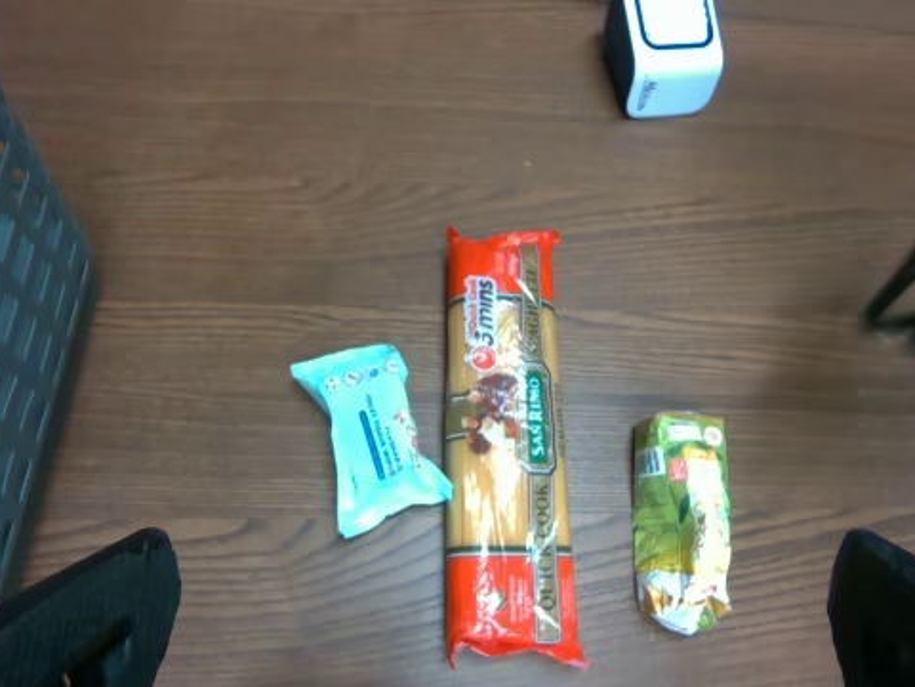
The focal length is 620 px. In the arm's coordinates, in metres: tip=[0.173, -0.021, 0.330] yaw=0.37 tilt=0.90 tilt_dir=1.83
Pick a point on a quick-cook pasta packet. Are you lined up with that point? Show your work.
Quick-cook pasta packet: at (511, 584)
Going straight down, the gripper lands at: (416, 613)
Error right in the image ≈ 0.057 m
Error up in the image ≈ 0.017 m
Image right, in the arm's axes = (cos(yaw), sin(yaw)) = (cos(0.37), sin(0.37)) = (0.932, 0.362)
Image up, in the arm's axes = (-sin(yaw), cos(yaw)) = (-0.362, 0.932)
Move = error right · image right + error up · image up = 0.057 · (0.932, 0.362) + 0.017 · (-0.362, 0.932) = (0.047, 0.036) m
Target = tip + move = (0.173, -0.021) + (0.047, 0.036) = (0.220, 0.015) m
Distance to move = √(0.047² + 0.036²) = 0.059 m
Lined up (within 0.02 m)? 0.059 ≥ 0.02, so no
